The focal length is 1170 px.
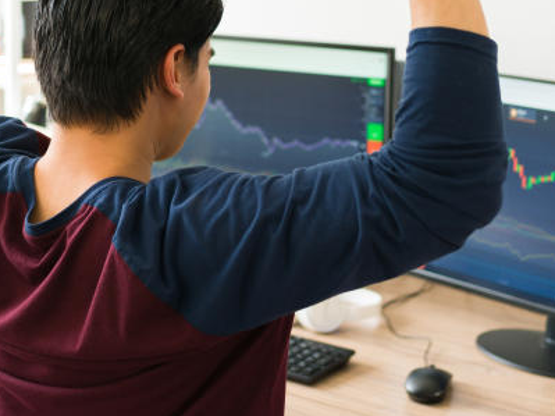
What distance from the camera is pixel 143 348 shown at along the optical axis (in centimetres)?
106

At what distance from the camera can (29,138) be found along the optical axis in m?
1.25

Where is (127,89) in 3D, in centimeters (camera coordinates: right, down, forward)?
(-14, -11, 109)

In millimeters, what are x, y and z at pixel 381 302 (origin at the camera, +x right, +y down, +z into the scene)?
(183, 165, 2070)

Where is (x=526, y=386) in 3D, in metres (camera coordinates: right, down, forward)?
(0.37, 0.26, 1.75)

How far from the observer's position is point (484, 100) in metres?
0.91

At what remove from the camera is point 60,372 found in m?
1.12

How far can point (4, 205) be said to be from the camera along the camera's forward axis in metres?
1.12

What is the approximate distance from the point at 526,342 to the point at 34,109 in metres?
0.94

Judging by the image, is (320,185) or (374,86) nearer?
(320,185)

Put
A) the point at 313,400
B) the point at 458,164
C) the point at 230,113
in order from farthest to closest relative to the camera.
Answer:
1. the point at 230,113
2. the point at 313,400
3. the point at 458,164

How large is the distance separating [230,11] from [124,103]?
1506 mm

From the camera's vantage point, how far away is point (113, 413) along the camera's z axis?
1.12 metres

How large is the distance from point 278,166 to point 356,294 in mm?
270

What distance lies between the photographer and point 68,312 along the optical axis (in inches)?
42.6

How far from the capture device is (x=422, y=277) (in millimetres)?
2039

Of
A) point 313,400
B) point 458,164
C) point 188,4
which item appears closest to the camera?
point 458,164

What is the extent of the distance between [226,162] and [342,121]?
0.26m

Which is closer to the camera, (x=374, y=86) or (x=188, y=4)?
(x=188, y=4)

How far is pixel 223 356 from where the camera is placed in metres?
1.13

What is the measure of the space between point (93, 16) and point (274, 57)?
1020mm

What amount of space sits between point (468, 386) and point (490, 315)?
34 cm

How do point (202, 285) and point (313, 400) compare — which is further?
point (313, 400)
